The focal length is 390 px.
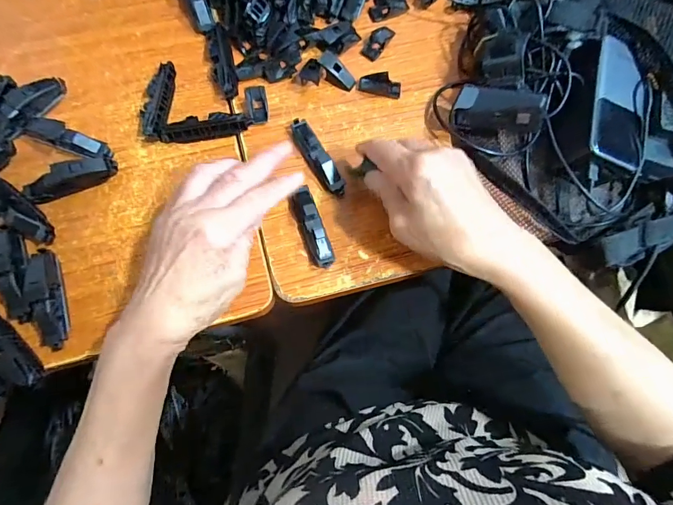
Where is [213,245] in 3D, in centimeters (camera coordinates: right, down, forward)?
(-8.5, -0.5, 27.1)

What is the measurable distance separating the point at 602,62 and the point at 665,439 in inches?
12.26

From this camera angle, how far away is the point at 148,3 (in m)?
0.40

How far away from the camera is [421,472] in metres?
0.25

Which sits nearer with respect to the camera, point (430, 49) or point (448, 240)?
point (448, 240)

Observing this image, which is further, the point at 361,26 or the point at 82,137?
the point at 361,26

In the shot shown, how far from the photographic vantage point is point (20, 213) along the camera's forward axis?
1.052 feet

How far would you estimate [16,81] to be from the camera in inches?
14.49

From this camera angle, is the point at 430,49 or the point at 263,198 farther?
the point at 430,49

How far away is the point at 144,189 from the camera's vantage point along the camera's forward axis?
35.3 cm

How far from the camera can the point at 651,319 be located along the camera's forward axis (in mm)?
813

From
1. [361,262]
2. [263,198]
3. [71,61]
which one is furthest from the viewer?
[71,61]

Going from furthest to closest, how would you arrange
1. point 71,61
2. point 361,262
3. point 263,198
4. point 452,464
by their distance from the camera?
1. point 71,61
2. point 361,262
3. point 263,198
4. point 452,464

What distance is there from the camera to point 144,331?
26.9 cm

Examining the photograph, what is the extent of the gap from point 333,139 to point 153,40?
210mm

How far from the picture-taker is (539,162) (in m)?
0.38

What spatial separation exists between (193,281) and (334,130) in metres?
0.20

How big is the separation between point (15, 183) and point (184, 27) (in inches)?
8.54

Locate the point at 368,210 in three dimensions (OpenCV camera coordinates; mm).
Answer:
(29, -38, 357)

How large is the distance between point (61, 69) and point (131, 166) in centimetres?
12.7

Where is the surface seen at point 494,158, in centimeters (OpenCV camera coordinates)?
(15.2, -9.0, 37.8)

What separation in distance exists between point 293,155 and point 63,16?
277mm

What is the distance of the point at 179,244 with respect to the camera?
27.2cm
